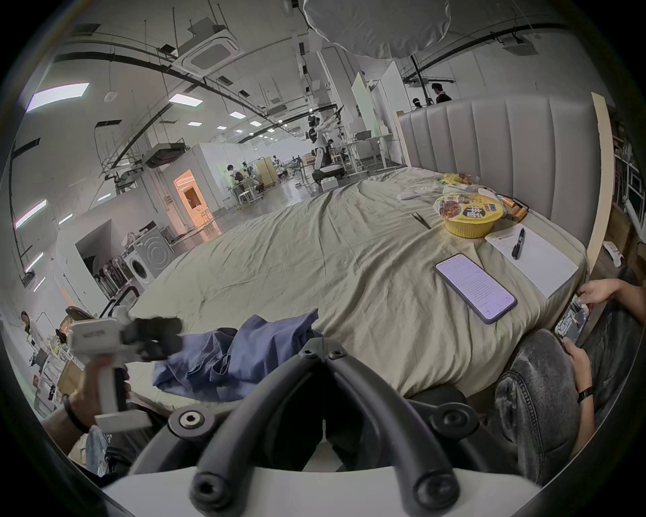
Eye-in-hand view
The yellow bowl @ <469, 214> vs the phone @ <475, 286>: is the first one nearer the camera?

No.

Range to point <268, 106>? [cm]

563.4 cm.

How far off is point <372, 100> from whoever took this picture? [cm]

293.0 cm.

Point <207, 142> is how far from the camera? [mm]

5660 mm.

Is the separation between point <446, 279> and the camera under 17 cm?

No.

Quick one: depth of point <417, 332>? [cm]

24.9 cm.

